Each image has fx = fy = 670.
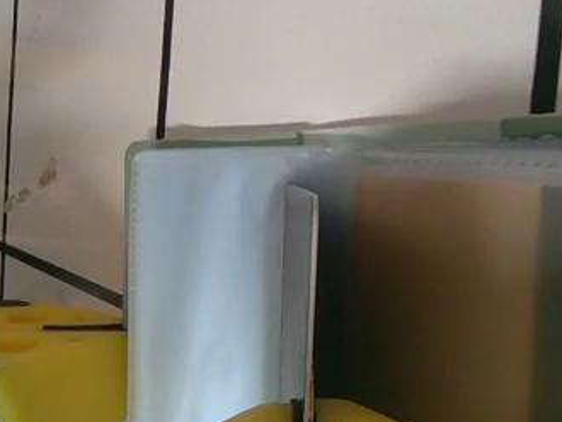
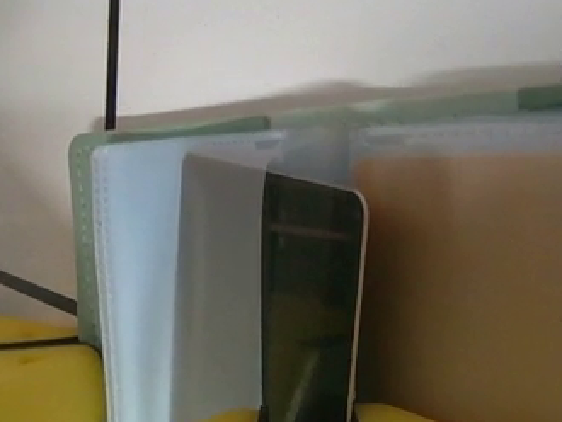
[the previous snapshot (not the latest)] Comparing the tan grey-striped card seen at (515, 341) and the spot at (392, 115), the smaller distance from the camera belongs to the tan grey-striped card seen at (515, 341).
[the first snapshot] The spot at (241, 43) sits 145 mm from the camera.
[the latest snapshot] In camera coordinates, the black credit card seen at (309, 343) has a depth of 95 mm.
